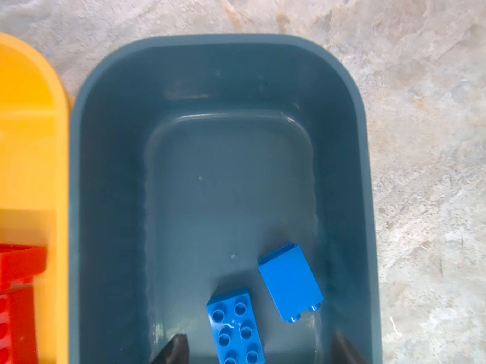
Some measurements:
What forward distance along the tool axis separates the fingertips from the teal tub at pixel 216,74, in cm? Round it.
11cm

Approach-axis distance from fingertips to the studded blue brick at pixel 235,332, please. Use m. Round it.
0.05m

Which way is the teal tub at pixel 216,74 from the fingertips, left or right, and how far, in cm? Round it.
left: 3cm

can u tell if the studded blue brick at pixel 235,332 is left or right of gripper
left

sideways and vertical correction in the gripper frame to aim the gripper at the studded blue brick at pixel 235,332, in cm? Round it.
left: 2cm / down: 6cm

